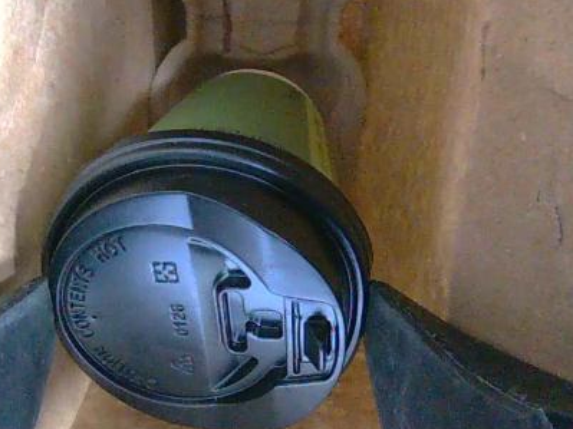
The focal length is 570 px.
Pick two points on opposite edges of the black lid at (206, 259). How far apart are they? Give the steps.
Physical span ≈ 7.3 cm
Endpoints: (188, 424), (221, 133)
Apparent span = √((221 − 188)² + (424 − 133)²) = 293 px
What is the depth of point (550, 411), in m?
0.063
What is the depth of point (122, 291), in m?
0.131
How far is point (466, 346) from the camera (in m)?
0.097
